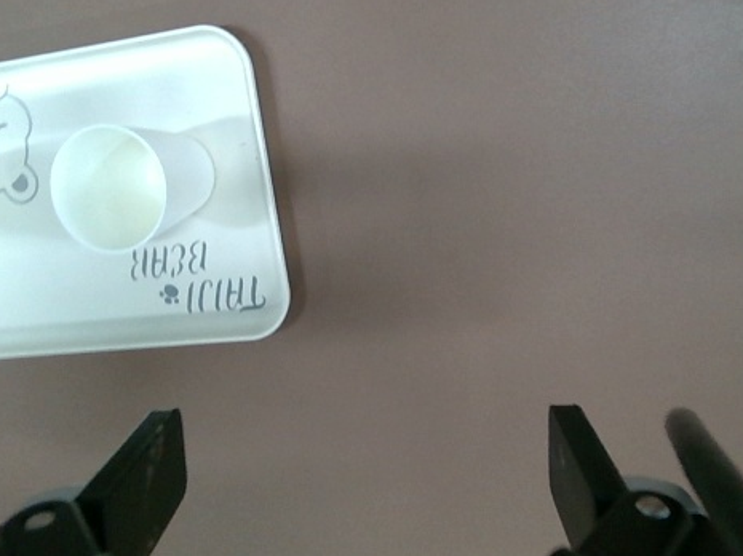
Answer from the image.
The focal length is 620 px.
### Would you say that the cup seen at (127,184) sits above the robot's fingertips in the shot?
yes

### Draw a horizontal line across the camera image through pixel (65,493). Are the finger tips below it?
no

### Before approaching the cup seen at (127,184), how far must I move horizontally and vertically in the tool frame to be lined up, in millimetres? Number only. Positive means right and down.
[-180, -34]

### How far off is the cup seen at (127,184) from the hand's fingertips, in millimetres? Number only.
325

